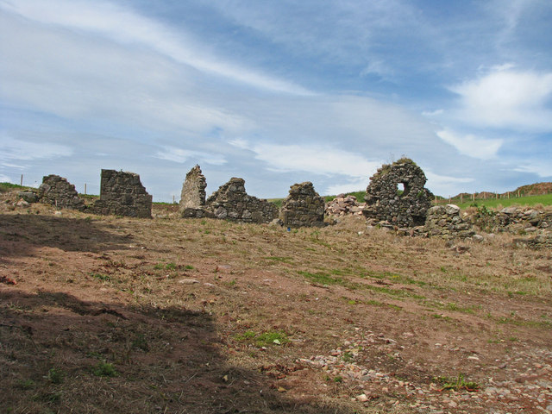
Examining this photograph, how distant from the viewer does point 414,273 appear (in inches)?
496

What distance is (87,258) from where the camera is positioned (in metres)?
8.69

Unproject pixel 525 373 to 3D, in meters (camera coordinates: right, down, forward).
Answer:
(3.21, 2.14, 5.31)

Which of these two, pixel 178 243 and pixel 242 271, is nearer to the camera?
pixel 242 271

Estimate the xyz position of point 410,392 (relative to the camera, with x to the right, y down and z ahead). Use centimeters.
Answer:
(151, 209, 466)

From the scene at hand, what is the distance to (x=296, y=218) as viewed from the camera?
2119 cm

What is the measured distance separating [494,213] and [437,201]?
1858cm

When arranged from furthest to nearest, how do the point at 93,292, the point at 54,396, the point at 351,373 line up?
the point at 93,292, the point at 351,373, the point at 54,396

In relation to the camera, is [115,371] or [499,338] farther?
[499,338]

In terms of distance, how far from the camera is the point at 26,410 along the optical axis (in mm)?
3115

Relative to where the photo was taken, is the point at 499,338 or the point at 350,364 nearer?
the point at 350,364

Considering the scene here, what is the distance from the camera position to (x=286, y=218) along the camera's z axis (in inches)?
826

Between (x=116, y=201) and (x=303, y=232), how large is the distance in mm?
8769

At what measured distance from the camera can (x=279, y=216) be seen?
72.1 feet

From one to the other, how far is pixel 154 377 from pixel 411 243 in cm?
1609

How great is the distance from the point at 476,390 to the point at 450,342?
1.69m

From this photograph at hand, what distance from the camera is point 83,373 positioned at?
390cm

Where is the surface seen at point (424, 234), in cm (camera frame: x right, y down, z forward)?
(751, 137, 2083)

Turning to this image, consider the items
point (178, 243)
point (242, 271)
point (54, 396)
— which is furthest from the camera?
point (178, 243)

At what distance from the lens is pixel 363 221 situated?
22562 millimetres

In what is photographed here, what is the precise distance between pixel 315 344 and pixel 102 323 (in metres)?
2.85

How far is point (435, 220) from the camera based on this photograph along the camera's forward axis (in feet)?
68.0

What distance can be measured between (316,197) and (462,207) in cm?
1432
